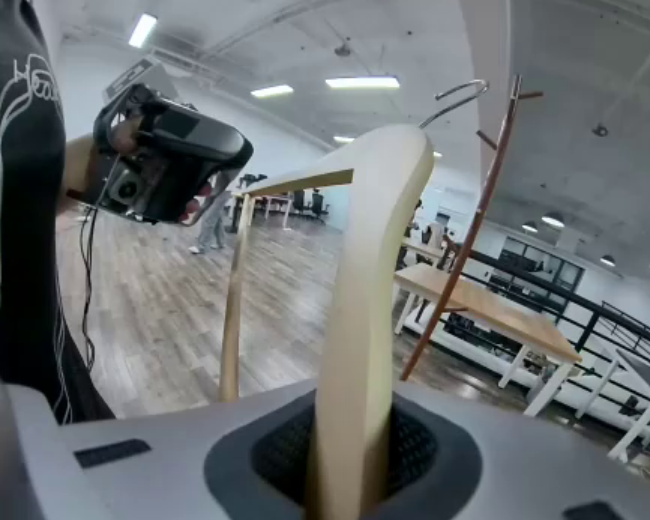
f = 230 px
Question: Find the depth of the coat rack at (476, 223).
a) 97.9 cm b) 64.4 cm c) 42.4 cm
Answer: b

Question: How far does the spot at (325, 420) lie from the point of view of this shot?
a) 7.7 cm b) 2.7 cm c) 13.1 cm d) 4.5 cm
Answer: a

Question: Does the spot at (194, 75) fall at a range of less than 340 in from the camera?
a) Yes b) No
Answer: a

